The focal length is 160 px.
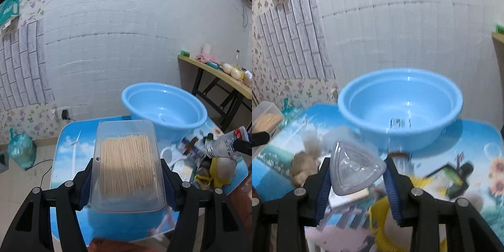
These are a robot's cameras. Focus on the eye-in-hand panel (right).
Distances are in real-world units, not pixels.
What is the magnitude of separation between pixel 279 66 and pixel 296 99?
32.6 centimetres

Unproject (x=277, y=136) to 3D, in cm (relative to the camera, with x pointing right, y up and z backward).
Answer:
(-28.9, -3.2, -39.1)

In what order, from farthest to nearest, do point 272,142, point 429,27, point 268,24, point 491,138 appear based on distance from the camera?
point 268,24 > point 429,27 > point 272,142 > point 491,138

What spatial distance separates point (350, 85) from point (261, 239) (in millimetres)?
347

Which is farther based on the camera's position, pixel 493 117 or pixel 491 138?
pixel 493 117

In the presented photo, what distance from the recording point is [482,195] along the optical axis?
21.1cm

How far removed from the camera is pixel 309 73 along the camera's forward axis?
981 mm

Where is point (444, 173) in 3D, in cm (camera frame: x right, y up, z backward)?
(11.0, -7.7, -23.6)

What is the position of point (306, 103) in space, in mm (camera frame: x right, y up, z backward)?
(-579, 184, -1189)

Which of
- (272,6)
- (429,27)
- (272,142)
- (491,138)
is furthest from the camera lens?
(272,6)

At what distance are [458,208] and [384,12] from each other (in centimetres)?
78.6

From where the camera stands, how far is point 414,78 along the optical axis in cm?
40.2

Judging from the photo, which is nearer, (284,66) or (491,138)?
(491,138)

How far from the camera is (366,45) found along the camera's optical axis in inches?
29.48

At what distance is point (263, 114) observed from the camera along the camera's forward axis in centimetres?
19.2

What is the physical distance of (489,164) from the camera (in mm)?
256

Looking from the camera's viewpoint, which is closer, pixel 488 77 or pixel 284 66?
pixel 488 77

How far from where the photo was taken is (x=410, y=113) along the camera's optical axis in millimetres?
404

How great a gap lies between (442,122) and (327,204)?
0.733 feet

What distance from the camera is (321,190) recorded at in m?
0.082

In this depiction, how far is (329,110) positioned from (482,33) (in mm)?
745

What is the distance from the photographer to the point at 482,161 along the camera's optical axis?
26.5cm
